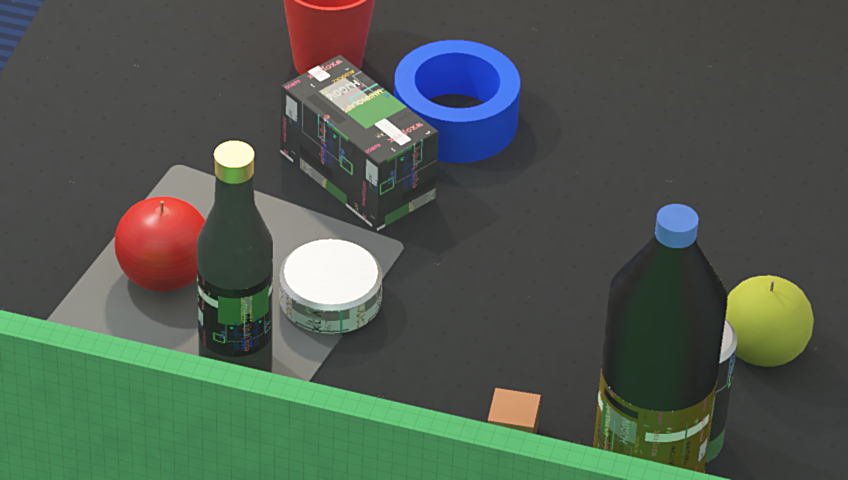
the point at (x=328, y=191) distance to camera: 9.3 feet
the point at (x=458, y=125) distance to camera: 9.3 feet
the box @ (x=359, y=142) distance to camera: 9.1 feet
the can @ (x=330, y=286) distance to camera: 8.8 feet
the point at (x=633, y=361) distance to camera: 7.9 feet
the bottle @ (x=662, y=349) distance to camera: 7.8 feet
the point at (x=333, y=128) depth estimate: 9.1 feet
